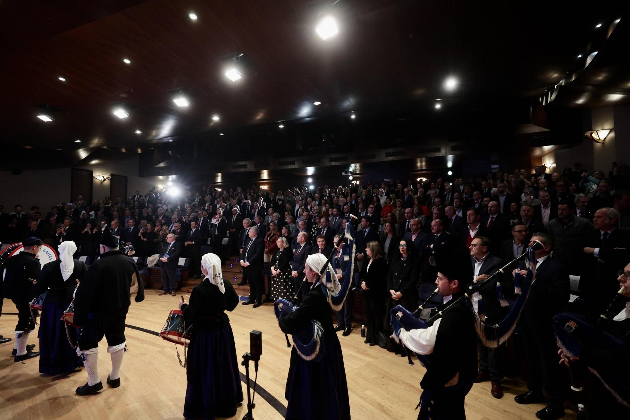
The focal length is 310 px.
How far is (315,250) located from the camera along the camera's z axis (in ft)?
21.6

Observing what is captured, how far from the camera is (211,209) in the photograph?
36.5ft

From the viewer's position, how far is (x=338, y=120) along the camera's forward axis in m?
11.6

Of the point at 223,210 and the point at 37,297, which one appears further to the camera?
the point at 223,210

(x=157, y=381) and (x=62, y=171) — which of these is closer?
(x=157, y=381)

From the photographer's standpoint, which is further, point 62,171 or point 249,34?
point 62,171

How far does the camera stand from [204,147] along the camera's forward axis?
49.6 feet

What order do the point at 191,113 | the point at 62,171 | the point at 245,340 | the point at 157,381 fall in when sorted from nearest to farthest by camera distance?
the point at 157,381 < the point at 245,340 < the point at 191,113 < the point at 62,171

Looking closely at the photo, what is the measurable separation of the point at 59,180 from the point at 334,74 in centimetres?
1417

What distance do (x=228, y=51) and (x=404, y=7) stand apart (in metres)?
3.29

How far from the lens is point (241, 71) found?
6.61 metres

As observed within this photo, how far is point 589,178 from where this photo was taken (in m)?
6.37

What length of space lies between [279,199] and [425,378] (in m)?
10.6

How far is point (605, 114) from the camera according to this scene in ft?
29.2

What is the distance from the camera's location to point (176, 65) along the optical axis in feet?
21.4

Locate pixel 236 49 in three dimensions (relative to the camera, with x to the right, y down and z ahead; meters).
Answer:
(-1.51, -3.07, 6.01)

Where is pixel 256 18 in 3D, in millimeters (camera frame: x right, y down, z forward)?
(-947, -3099, 5086)

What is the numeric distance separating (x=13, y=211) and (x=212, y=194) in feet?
26.5

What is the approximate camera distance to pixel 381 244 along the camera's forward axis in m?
6.36

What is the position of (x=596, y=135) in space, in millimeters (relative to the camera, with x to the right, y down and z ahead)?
(8104, -2134, 9047)

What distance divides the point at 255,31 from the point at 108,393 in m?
5.60

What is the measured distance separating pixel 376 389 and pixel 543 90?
30.4 ft

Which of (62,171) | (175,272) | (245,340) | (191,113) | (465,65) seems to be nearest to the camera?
(245,340)
